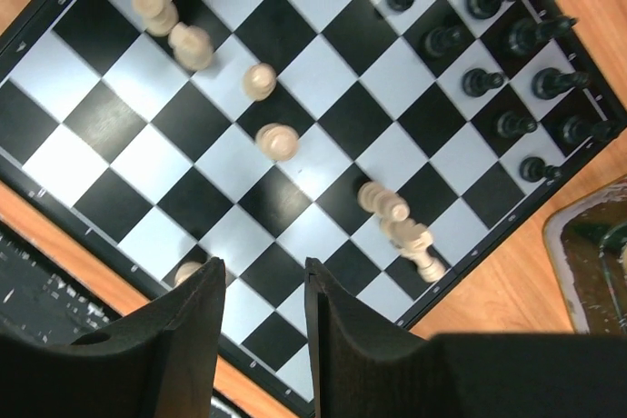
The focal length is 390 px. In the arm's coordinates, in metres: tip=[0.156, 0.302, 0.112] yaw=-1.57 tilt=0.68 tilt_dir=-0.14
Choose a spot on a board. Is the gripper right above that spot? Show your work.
Board: at (111, 132)
Spot straight below the gripper: (254, 223)
Offset right in the image: about -0.075 m
Offset up in the image: about 0.051 m
Image right, in the arm's axes = (cos(yaw), sin(yaw)) = (cos(-1.57), sin(-1.57)) = (0.001, -1.000)
Image up, in the arm's axes = (-sin(yaw), cos(yaw)) = (1.000, 0.001)
Move = offset right * image right + offset up * image up = -0.075 * (0.001, -1.000) + 0.051 * (1.000, 0.001) = (0.051, 0.075) m
Goal = tip + move = (0.156, 0.302) + (0.051, 0.075) = (0.207, 0.377) m
Length of the move = sqrt(0.051^2 + 0.075^2) = 0.091 m
Lined up (within 0.02 m)? 0.091 >= 0.02, so no
